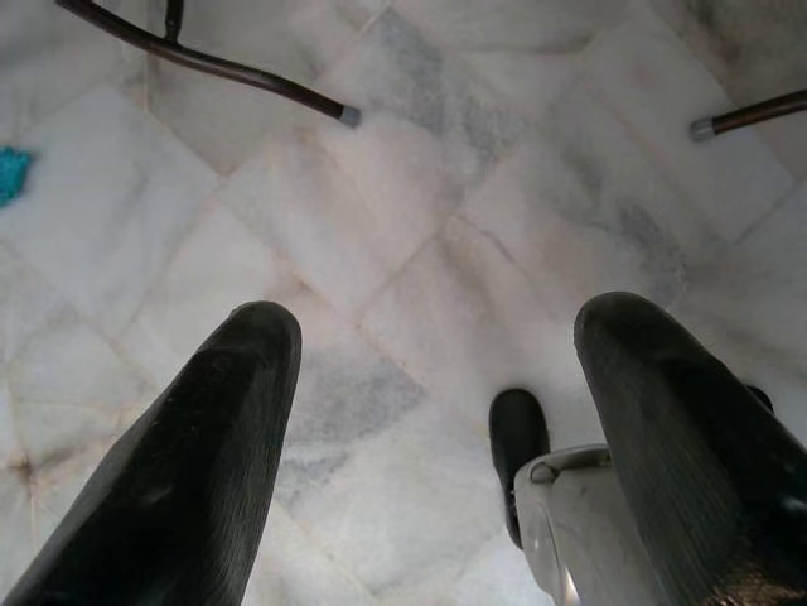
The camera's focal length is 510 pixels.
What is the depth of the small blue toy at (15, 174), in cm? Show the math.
Actual size ≈ 6.7 cm
Edges: (15, 150), (15, 196)
Size in pixels = 196 - 150 = 46 px
Depth = focal length * actual size / size in pixels = 510 * 6.7 / 46 = 74.3 cm
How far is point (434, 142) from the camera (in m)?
0.68
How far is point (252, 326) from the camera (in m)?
0.09
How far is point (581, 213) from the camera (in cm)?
65.0
